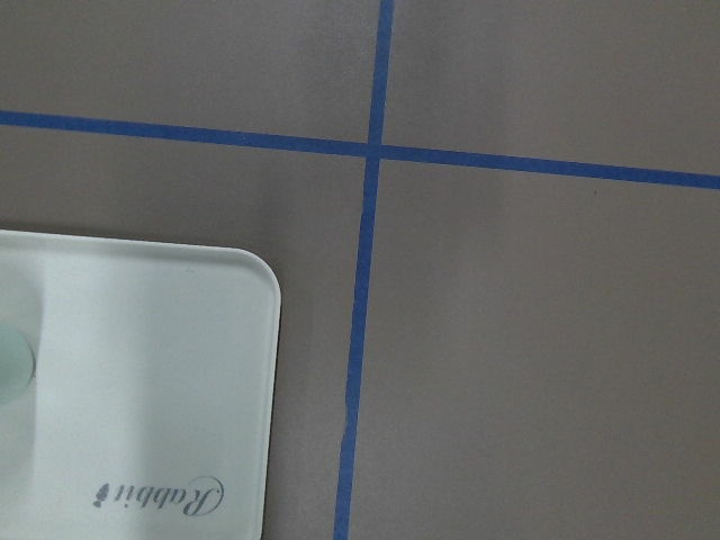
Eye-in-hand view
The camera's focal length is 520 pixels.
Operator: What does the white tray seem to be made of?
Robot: Plastic
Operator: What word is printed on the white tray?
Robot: Rabbit
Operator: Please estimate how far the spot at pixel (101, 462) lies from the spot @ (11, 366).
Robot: It's about 0.092 m.
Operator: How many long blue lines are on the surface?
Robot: Two
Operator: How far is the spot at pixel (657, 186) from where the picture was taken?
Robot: Its depth is about 0.379 m.
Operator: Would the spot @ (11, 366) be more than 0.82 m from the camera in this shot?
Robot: no
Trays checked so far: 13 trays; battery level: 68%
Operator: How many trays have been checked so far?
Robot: 13 trays
